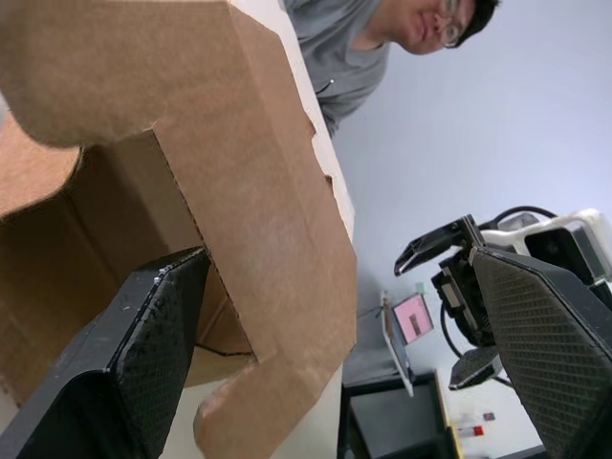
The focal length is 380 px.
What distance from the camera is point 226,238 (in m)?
0.089

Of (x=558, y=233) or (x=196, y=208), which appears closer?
(x=196, y=208)

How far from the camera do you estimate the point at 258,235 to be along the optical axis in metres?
0.096

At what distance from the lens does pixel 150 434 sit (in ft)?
0.214

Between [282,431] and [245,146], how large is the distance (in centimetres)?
7.4

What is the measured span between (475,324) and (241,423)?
20.6 cm

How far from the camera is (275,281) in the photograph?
0.328ft

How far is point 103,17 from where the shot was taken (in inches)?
2.85

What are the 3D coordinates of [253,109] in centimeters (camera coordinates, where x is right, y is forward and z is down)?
(-1.4, 9.7, -3.1)

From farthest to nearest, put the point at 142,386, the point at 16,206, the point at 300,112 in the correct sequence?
the point at 300,112
the point at 16,206
the point at 142,386

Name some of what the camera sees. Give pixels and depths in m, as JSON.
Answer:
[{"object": "person", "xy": [383, 37], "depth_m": 0.923}]

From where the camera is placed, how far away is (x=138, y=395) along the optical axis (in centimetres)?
6.1

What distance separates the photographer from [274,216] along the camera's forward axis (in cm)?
10.1

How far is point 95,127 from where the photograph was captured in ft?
0.242

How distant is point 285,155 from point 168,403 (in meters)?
0.066

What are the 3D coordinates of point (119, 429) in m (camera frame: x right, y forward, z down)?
(-0.030, 0.060, 0.032)

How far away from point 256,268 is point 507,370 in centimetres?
6.4

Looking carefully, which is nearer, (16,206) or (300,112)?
(16,206)
